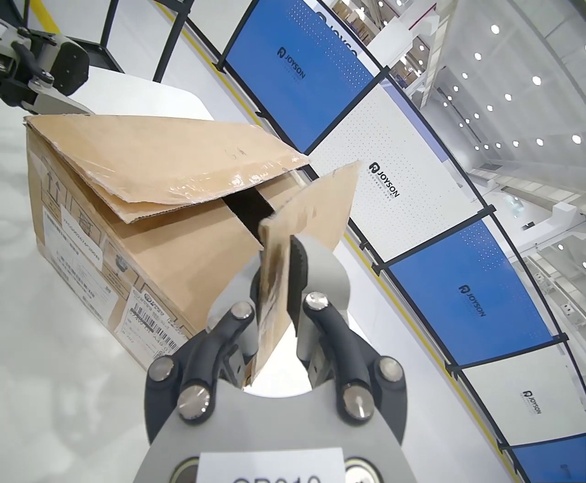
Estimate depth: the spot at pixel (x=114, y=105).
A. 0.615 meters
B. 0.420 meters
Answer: B.
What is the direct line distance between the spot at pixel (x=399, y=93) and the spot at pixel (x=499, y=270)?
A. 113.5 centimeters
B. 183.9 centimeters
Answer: B.
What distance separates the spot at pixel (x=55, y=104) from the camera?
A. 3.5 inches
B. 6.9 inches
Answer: B.
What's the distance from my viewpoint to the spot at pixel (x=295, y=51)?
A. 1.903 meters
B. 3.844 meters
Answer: A.
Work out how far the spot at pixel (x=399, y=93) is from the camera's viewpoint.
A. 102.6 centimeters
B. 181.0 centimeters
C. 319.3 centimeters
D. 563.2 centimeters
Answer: B.
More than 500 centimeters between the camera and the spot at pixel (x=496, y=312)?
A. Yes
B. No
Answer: B.
